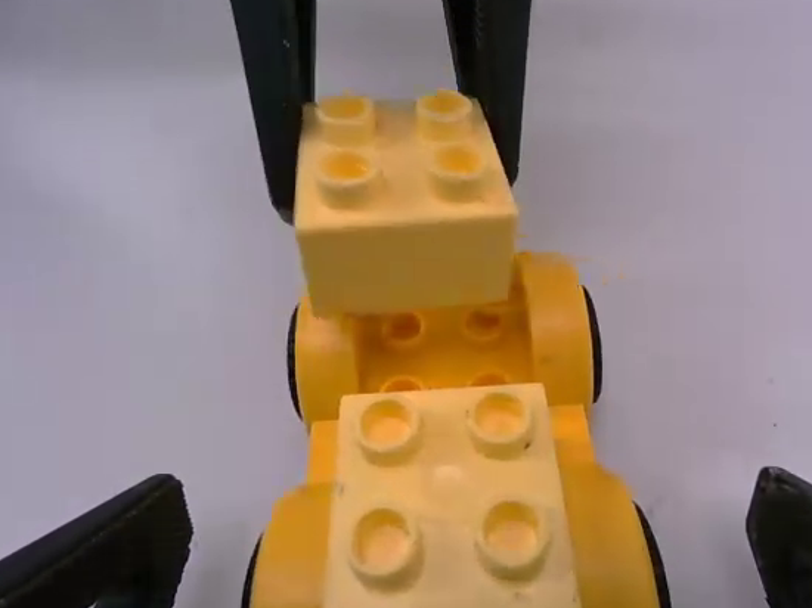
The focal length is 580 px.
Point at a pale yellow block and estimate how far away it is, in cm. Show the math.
Location: (452, 549)
Opposite edges: (331, 511), (564, 511)
Span in the image = 564 - 331 = 233 px
Actual span ~ 3.1 cm
Distance from the camera = focal length * actual span / span in the image = 580 * 3.1 / 233 = 7.7 cm
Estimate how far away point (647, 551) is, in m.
0.08
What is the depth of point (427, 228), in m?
0.08
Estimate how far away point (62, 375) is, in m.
0.14
